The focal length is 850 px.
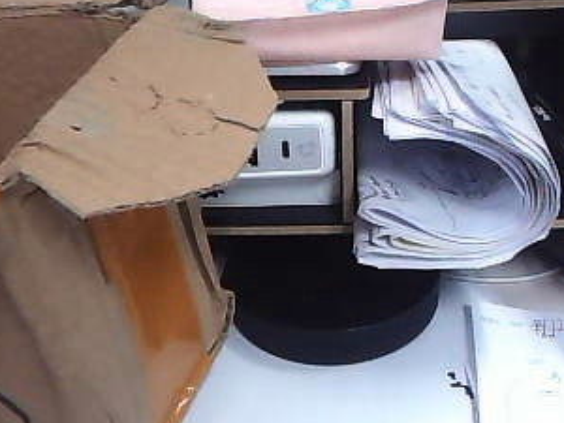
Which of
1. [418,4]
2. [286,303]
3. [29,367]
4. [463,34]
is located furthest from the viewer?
[463,34]

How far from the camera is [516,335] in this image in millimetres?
382

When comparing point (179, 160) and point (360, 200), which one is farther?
point (360, 200)

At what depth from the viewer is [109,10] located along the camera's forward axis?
1.008ft

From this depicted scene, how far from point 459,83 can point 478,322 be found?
0.367 feet

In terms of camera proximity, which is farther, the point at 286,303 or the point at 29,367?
the point at 286,303

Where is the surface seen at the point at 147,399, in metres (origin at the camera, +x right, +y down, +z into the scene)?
(-0.046, 0.065, 0.300)

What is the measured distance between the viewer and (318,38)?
0.338 metres

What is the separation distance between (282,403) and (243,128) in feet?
0.463

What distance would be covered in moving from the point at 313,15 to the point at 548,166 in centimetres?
10.6

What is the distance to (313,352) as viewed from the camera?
36.5cm

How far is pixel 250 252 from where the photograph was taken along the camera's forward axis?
16.02 inches

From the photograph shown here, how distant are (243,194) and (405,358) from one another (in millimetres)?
103

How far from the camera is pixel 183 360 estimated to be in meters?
0.330

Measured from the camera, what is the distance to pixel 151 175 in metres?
0.231

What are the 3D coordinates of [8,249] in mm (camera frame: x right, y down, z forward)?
(-75, 10, 237)

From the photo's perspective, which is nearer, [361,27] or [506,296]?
[361,27]

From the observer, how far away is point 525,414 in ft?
1.112

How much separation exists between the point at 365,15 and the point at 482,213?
9.4 cm

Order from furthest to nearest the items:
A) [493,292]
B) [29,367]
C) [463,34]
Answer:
[463,34], [493,292], [29,367]

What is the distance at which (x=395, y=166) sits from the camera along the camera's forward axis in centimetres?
36.9

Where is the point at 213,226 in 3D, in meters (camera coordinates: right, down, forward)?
(-0.031, 0.007, 0.390)

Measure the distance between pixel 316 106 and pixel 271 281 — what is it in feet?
0.271
